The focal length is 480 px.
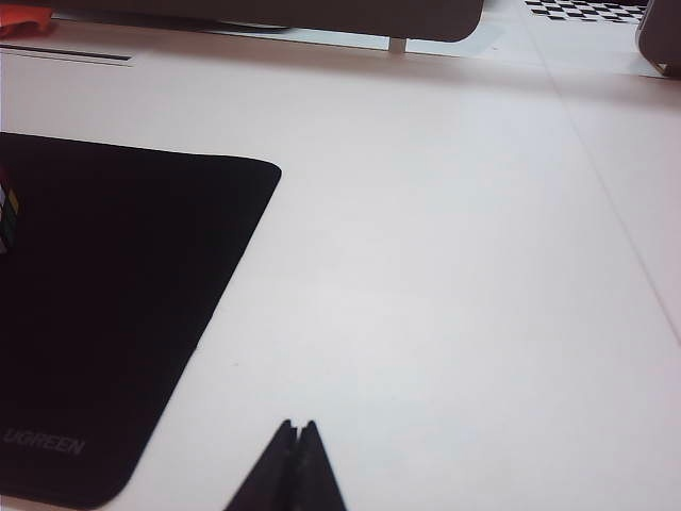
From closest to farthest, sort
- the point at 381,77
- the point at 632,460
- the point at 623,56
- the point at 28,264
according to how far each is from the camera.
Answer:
the point at 632,460
the point at 28,264
the point at 381,77
the point at 623,56

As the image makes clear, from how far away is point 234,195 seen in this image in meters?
0.372

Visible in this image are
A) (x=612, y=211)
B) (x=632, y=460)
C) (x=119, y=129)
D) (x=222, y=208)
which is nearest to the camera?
(x=632, y=460)

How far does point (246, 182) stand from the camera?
387 mm

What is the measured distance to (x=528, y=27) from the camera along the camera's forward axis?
0.808 meters

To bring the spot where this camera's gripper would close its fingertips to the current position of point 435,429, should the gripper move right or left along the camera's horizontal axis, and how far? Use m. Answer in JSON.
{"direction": "right", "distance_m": 0.051}

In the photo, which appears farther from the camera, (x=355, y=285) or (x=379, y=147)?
(x=379, y=147)

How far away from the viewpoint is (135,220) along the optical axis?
1.114ft

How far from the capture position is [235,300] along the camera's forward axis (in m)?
0.290

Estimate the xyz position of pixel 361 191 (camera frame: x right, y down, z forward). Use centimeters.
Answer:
(1.2, -5.1, 39.2)

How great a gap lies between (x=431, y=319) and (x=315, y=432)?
0.099m

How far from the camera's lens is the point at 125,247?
0.317 metres

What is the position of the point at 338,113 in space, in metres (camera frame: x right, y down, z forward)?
(-0.008, -0.147, 0.505)

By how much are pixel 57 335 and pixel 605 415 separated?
0.285 m

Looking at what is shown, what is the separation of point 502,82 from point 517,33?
0.772ft

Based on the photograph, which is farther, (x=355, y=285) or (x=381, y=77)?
(x=381, y=77)

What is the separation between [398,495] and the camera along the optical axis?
8.12 inches

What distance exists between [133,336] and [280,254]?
0.104 metres

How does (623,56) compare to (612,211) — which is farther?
(623,56)

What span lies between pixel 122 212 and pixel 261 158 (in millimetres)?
127

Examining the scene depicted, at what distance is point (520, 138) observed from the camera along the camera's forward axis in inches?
18.91

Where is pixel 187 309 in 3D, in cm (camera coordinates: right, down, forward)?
(-9.1, 3.2, 27.8)

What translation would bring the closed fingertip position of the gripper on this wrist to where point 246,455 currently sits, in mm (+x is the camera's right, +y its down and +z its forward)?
(-36, 52, 121)

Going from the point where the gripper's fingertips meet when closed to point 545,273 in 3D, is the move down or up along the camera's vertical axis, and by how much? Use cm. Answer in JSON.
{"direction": "up", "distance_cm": 2.4}

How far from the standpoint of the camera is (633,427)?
0.237 metres

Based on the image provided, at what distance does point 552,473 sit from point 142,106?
0.475 m

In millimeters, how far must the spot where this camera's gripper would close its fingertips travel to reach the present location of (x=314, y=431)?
136
